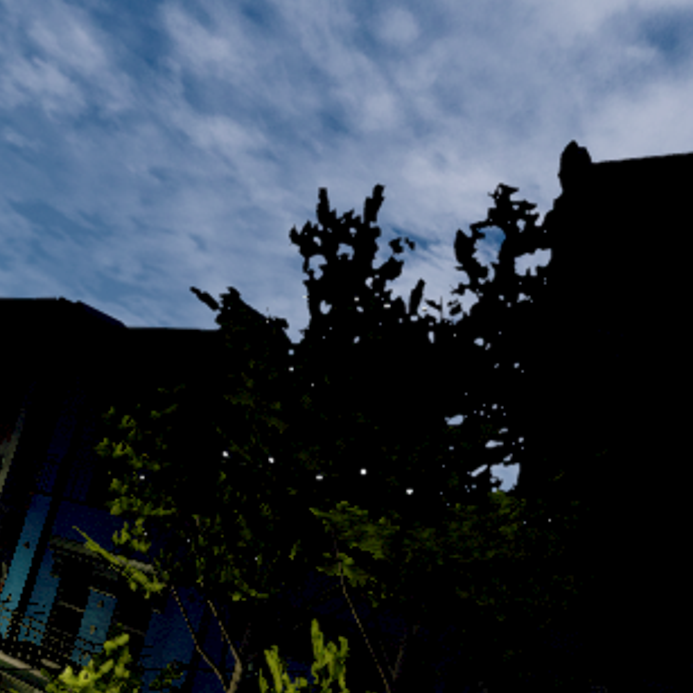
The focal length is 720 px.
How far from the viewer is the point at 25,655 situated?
521 inches

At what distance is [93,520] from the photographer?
14896 mm

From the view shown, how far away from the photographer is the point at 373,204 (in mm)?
8122

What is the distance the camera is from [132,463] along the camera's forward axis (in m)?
6.05

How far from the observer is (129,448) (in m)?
5.98

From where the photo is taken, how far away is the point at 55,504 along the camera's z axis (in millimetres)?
15501

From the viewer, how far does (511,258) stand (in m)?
7.27

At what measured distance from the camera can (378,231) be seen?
319 inches

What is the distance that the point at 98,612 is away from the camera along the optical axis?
13.9 m
